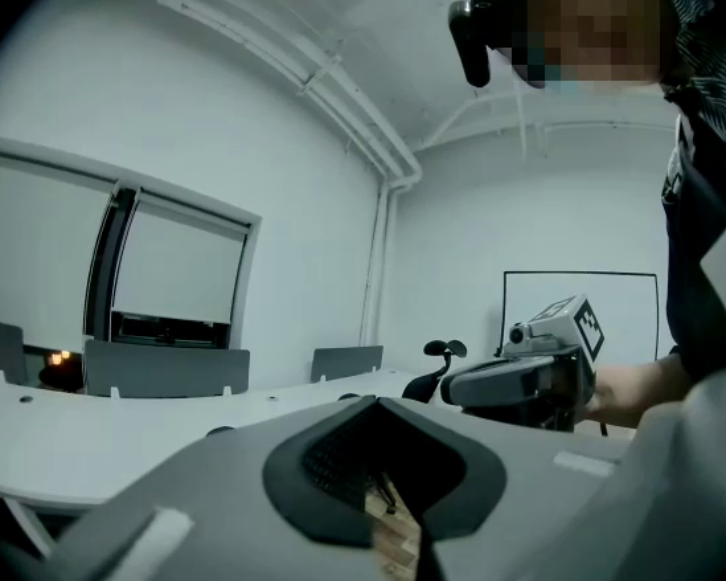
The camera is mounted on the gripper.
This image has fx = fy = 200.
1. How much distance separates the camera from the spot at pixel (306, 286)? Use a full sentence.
The distance from the camera to the spot at pixel (306, 286) is 139.8 cm.
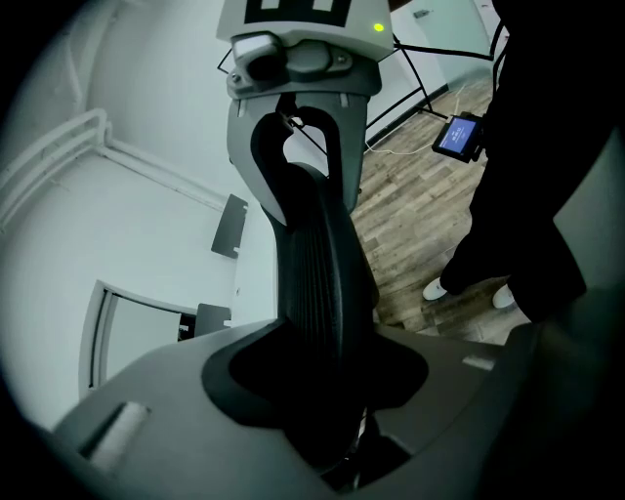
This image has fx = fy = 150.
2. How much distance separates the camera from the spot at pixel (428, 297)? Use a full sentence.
The distance from the camera to the spot at pixel (428, 297) is 75.6 cm.
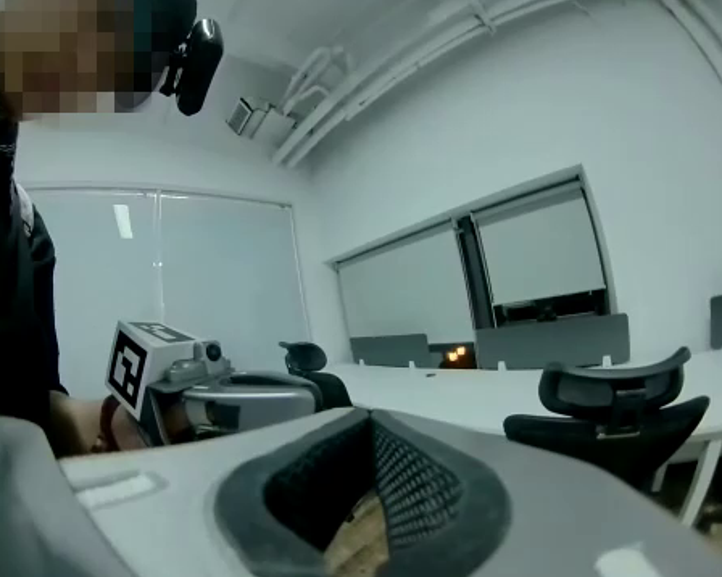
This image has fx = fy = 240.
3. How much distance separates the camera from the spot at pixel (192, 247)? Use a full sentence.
The distance from the camera to the spot at pixel (192, 247) is 161.6 cm.
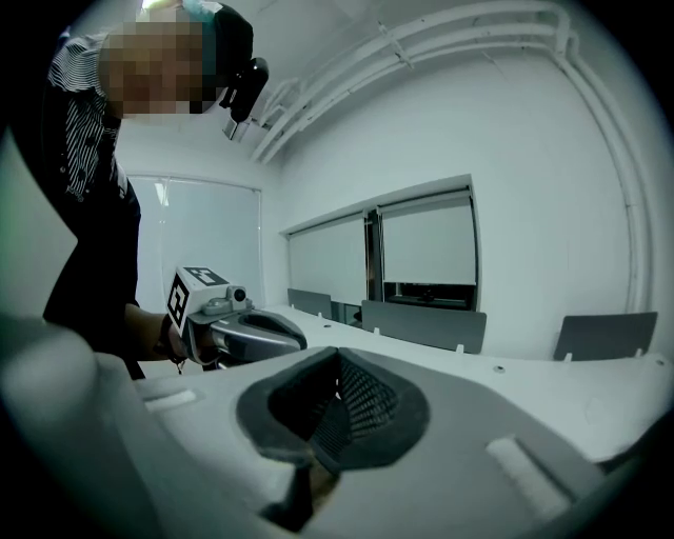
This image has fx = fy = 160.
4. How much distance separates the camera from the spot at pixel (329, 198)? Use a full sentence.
The distance from the camera to the spot at pixel (329, 198) is 146.4 cm.
